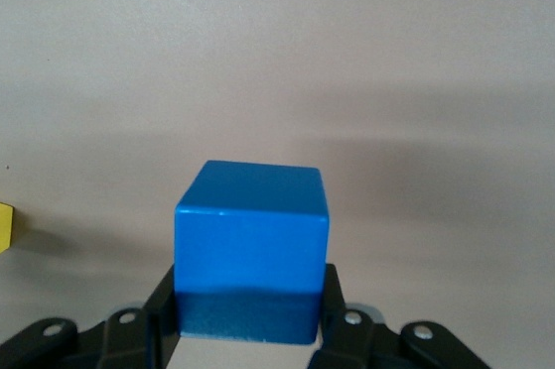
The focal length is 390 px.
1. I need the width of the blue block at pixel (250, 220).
51 millimeters
